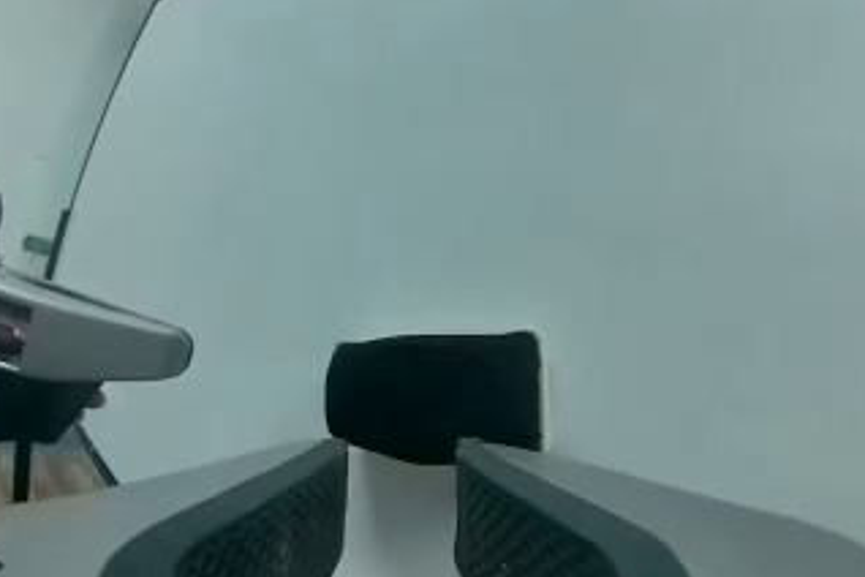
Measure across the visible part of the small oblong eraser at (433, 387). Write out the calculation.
True size: about 5.3 cm
Edges: (431, 337), (437, 465)
Size in the image = sqrt((437 - 431)^2 + (465 - 337)^2) = 128 px
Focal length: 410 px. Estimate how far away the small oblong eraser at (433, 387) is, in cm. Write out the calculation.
Depth = focal length * true size / size in the image = 410 * 5.3 / 128 = 17.0 cm
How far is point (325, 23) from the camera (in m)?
0.36
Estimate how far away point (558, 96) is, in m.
0.21
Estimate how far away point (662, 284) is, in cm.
15.6
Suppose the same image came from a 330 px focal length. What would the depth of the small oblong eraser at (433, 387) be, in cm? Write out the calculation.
Depth = focal length * true size / size in the image = 330 * 5.3 / 128 = 13.7 cm
